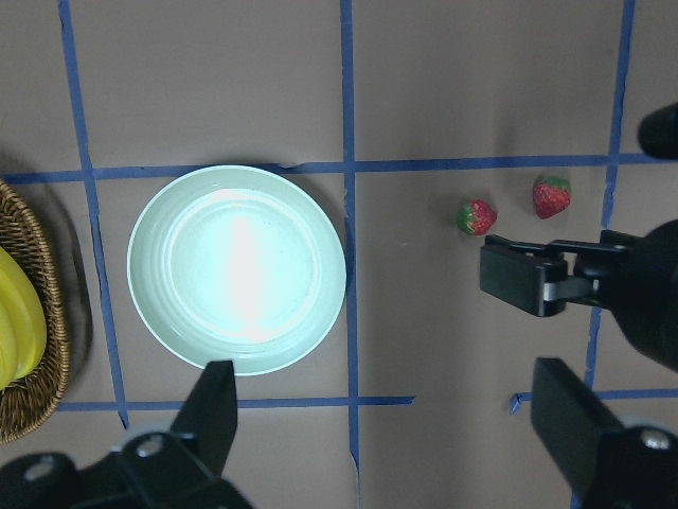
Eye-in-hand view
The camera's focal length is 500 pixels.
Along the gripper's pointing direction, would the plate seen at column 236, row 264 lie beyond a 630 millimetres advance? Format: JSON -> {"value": false}
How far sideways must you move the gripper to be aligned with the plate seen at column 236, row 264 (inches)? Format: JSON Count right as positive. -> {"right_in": -4.8}
